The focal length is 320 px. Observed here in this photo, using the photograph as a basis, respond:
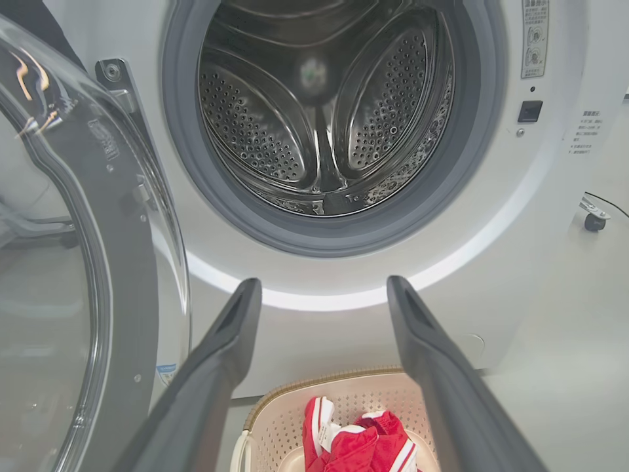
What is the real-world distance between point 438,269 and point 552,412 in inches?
13.68

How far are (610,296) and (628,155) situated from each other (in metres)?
1.22

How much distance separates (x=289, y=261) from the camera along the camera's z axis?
387 millimetres

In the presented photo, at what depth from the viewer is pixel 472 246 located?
0.39 m

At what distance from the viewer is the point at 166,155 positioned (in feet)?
1.03

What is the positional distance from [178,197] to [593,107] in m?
0.42

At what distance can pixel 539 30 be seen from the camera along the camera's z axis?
280 millimetres

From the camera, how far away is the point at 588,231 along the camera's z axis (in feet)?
3.06

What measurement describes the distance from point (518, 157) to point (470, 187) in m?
0.06

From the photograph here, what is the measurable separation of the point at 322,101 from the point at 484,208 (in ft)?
1.29

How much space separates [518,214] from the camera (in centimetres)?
36.0

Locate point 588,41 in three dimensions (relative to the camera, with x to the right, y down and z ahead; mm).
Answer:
(238, -170, 272)

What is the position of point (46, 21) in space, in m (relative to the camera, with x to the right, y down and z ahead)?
(-0.166, -0.134, 0.198)

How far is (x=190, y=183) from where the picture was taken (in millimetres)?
329

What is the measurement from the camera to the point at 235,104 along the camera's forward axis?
63.1 cm

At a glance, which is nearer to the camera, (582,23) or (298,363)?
(582,23)

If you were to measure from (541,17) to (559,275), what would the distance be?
70.5 cm

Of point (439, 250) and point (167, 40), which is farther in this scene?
point (439, 250)

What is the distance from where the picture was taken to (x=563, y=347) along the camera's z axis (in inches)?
23.42

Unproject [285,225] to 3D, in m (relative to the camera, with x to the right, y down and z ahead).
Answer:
(-0.033, -0.011, 0.370)

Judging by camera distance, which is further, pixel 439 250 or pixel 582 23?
pixel 439 250
